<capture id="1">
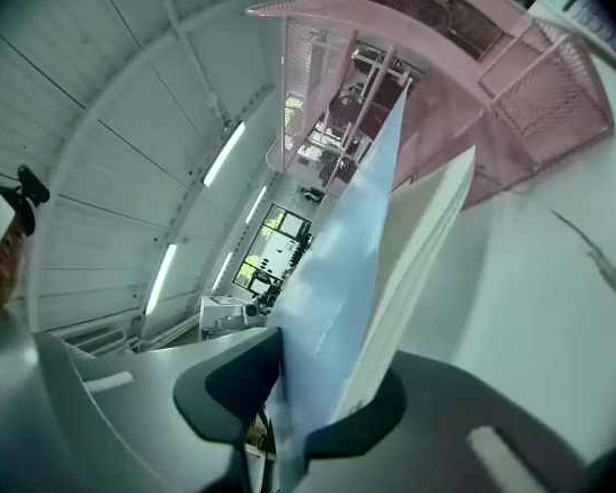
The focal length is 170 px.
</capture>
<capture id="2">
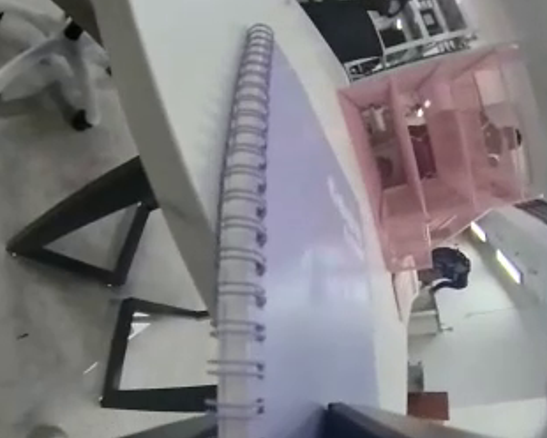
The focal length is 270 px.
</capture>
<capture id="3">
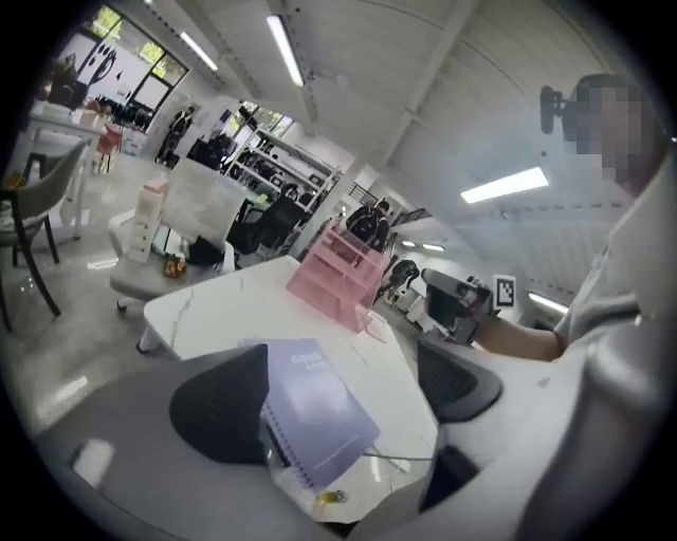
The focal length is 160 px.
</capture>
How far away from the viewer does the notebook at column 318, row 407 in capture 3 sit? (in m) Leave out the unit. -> 0.22
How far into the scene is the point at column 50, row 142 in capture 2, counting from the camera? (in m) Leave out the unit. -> 0.81
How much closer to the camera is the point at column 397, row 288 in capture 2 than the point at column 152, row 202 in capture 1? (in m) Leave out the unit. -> 1.18
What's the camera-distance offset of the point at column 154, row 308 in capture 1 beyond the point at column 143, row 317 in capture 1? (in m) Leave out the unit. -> 0.44
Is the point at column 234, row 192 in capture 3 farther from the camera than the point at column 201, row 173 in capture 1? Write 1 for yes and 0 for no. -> 0
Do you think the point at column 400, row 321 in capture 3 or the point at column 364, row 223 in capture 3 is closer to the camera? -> point at column 364, row 223 in capture 3
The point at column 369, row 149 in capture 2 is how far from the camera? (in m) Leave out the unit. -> 0.40
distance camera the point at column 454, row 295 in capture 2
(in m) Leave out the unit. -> 4.07
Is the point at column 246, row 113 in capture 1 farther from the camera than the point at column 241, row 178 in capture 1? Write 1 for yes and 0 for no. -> 0
